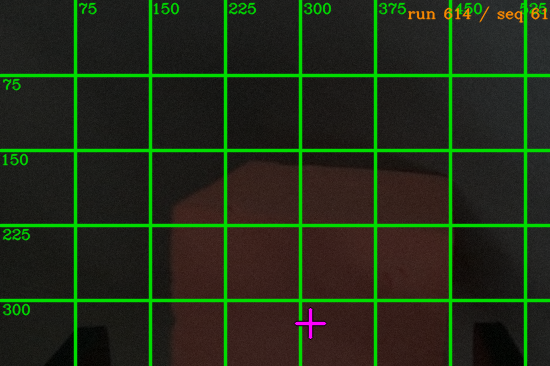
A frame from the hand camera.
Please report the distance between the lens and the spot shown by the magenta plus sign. 5 inches.
